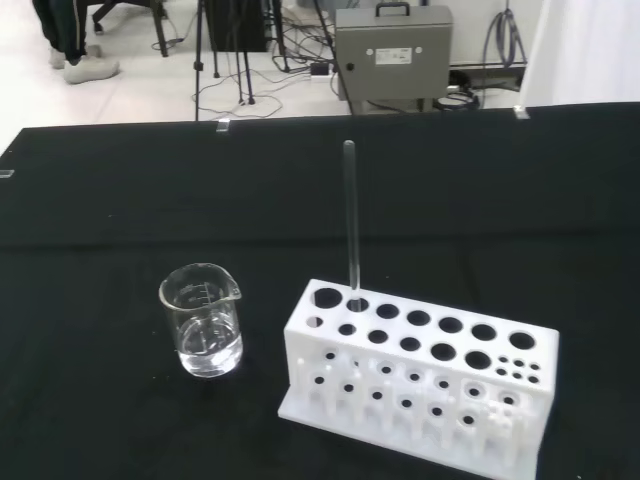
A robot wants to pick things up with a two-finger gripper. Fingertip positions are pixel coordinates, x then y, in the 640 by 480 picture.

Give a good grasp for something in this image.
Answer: [[155, 318], [247, 295]]

